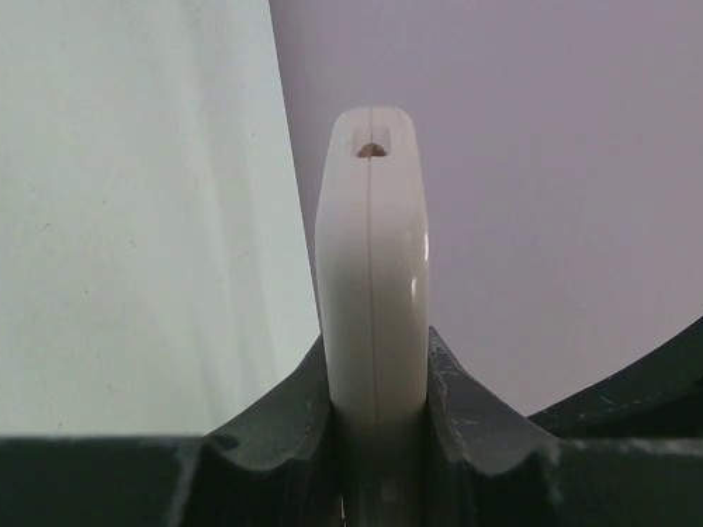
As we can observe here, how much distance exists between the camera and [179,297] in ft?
1.30

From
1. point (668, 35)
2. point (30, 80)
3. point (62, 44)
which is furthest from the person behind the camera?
point (668, 35)

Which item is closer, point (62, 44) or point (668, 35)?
point (62, 44)

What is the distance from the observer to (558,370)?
746mm

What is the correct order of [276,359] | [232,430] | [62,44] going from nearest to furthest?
[232,430], [62,44], [276,359]

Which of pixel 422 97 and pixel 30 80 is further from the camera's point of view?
pixel 422 97

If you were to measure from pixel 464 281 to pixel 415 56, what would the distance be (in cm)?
31.2

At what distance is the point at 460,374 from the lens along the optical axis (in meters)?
0.11

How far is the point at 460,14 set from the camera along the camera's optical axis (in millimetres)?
701

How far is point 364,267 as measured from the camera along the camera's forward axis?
0.08m

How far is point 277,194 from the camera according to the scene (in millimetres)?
636

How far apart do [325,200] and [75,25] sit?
30.1cm

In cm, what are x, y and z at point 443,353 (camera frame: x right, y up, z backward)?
(2.1, -2.0, -12.3)

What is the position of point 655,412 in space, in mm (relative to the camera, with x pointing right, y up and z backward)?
(95, -46, -165)

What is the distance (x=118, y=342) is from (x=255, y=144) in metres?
0.31

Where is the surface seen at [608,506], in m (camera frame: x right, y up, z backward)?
(0.016, -0.015, -0.033)

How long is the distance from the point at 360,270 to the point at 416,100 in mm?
691

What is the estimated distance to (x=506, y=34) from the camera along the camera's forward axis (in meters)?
0.69

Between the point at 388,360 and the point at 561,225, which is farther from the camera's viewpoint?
the point at 561,225

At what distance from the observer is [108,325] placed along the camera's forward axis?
1.044 ft

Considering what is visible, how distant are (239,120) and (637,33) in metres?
0.51

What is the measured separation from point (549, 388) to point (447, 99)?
16.59 inches

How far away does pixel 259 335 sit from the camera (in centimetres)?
53.6
